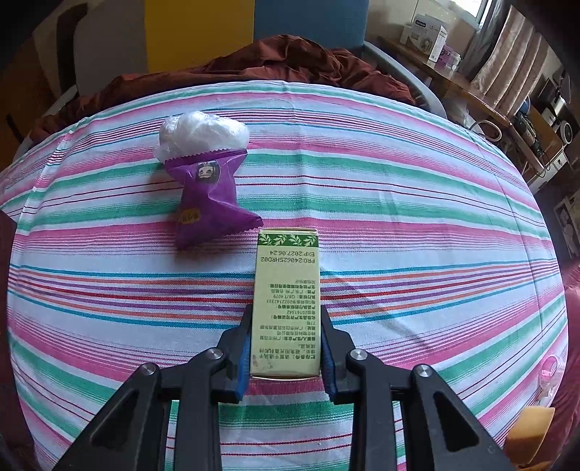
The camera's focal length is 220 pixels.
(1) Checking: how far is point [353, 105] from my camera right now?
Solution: Maybe 23 centimetres.
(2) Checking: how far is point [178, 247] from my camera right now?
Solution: Maybe 14 centimetres.
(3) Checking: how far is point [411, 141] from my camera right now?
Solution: Maybe 21 centimetres.
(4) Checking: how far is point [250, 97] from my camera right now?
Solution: Maybe 21 centimetres.
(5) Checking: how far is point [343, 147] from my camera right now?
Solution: Maybe 19 centimetres.
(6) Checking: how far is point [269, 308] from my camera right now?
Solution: Maybe 10 centimetres.
